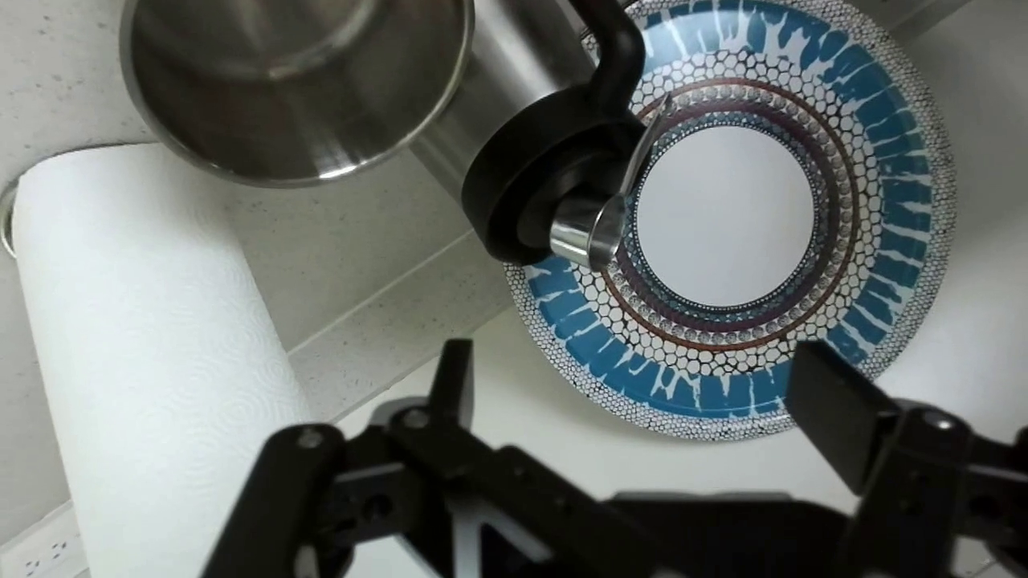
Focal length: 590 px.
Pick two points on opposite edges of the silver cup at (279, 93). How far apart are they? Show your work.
Actual size ≈ 16.5 cm
Endpoints: (130, 93), (453, 93)
Apparent size = 453 - 130 = 323 px
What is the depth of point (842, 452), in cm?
13.4
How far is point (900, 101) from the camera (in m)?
0.545
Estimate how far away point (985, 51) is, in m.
0.647
